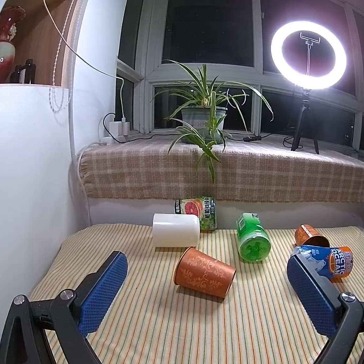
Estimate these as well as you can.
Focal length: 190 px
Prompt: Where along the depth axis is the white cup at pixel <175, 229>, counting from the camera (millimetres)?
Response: About 387 millimetres.

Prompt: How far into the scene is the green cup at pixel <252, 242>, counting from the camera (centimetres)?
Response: The green cup at pixel <252, 242> sits about 36 centimetres away.

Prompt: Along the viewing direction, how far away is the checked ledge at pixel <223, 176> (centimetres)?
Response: The camera is 49 centimetres from the checked ledge at pixel <223, 176>.

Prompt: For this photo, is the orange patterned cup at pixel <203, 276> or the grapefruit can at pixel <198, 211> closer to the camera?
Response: The orange patterned cup is closer to the camera.

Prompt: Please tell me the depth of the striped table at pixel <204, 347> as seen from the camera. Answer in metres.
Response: 0.20 metres.

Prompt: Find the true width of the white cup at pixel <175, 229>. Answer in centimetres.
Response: Just about 10 centimetres.

